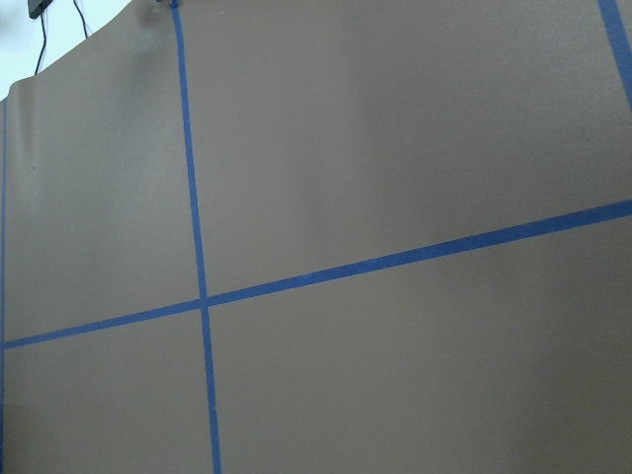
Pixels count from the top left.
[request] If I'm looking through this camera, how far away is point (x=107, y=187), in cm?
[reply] Approximately 57.3 centimeters.
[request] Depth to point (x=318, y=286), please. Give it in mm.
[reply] Approximately 403 millimeters.
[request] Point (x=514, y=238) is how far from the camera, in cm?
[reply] Approximately 32.5 centimeters.
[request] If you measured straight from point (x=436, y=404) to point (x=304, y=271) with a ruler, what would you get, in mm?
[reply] Approximately 155 millimeters.
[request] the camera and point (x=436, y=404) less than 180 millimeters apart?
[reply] No.
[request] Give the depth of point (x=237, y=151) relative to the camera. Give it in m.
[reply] Approximately 0.469 meters.
